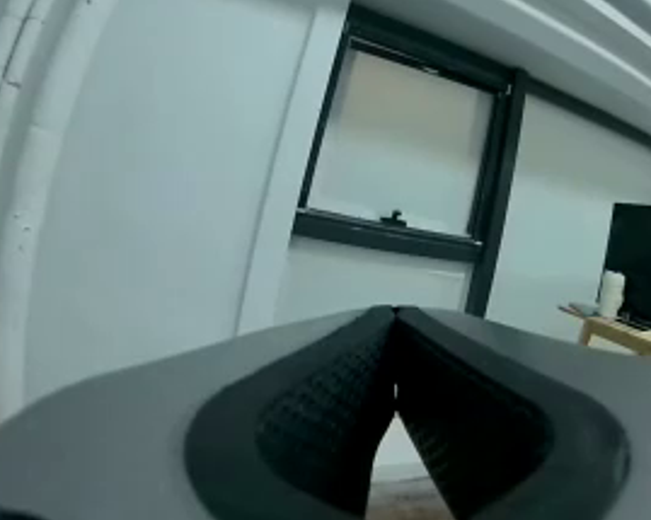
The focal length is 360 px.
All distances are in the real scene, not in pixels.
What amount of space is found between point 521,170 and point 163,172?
1522 mm

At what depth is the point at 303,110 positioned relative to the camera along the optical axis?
3.310 ft

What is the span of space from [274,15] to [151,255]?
2.566ft

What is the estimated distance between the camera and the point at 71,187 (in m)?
0.942

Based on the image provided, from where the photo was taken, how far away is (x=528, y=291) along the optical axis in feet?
5.695

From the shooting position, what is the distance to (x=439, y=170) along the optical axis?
4.923 feet

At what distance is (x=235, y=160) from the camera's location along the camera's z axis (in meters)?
1.013

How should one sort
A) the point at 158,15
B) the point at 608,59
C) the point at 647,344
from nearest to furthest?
the point at 158,15 < the point at 647,344 < the point at 608,59

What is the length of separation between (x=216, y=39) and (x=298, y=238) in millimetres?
769

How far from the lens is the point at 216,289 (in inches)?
43.20

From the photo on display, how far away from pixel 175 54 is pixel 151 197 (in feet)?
1.333

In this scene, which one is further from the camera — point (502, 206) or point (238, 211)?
point (502, 206)

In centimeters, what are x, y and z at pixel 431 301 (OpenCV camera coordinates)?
(46.0, 19.5, 162.2)

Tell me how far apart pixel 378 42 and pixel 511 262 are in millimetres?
1211

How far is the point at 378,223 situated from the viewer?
1469mm

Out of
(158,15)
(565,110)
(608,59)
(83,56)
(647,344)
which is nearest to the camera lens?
(83,56)

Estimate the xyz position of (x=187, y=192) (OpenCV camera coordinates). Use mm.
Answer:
(-389, -173, 1009)

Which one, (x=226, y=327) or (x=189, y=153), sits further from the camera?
(x=226, y=327)

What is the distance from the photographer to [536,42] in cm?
110.6

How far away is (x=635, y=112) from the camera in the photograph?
144.1 cm

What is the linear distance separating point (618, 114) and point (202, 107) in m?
2.135

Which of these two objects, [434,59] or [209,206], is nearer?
[209,206]

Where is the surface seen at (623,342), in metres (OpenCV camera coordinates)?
(1.052, 0.384, 1.135)
